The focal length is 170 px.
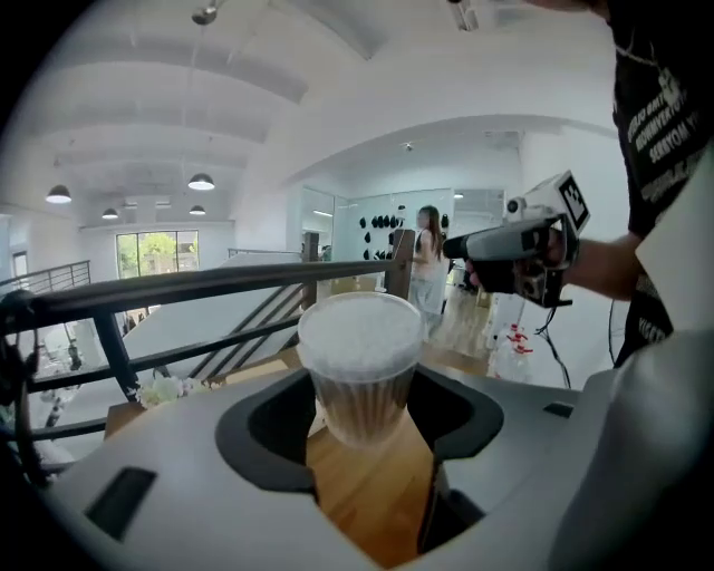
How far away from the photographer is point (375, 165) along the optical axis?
339.1cm

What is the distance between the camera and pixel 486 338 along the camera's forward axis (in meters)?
2.060

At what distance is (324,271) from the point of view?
0.723 meters

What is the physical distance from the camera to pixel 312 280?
0.702 meters

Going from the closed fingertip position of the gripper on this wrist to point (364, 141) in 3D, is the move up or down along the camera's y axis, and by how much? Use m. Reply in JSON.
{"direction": "up", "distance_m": 1.470}

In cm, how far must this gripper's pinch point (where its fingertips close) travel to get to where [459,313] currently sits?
371.0

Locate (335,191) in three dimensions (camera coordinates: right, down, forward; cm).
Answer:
(-56.8, -224.4, 368.1)

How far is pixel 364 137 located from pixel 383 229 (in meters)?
2.309

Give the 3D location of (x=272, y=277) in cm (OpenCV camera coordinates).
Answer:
(-29.8, -2.9, 54.5)

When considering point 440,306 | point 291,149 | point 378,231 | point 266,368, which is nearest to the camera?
point 266,368

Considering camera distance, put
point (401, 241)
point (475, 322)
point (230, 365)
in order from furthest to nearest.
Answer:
point (475, 322)
point (230, 365)
point (401, 241)

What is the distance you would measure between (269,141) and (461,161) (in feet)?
12.485

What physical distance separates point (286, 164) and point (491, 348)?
13.342 feet

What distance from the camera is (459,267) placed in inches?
228.42

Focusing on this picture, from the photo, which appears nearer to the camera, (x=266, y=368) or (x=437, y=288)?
(x=266, y=368)

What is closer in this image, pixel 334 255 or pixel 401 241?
pixel 401 241

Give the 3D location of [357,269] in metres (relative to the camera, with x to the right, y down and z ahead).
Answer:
(-0.009, -0.088, 0.902)

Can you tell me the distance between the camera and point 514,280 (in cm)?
17.9

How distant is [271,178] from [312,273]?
3.111m

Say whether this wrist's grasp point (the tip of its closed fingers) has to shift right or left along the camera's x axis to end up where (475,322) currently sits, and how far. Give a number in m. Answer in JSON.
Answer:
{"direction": "right", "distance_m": 2.117}

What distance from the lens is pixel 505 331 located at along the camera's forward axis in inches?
55.26

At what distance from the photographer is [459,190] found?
2.556 metres

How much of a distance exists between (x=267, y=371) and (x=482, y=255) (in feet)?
1.640

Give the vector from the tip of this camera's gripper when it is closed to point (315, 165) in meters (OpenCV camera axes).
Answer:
(-0.579, -1.614, 1.775)

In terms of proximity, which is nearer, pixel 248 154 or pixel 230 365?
pixel 230 365

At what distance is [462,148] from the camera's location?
87.85 inches

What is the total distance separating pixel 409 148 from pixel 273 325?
3373 millimetres
